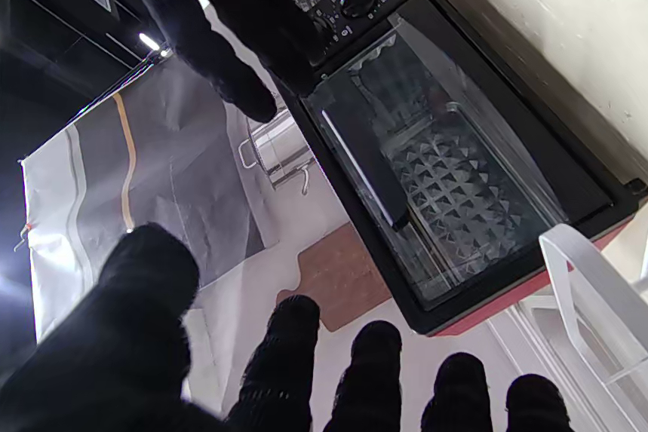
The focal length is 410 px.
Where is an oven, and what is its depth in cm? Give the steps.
Position in the image: (461, 171)
Endpoints: (344, 206), (517, 77)
Size in pixels = √((517 - 344)² + (206 - 77)²) = 216 px
Physical size ≈ 17.5 cm
Depth = focal length · physical size / size in pixels = 410 · 17.5 / 216 = 33.2 cm
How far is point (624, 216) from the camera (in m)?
0.275
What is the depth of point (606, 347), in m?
0.541
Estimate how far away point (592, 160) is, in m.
0.293
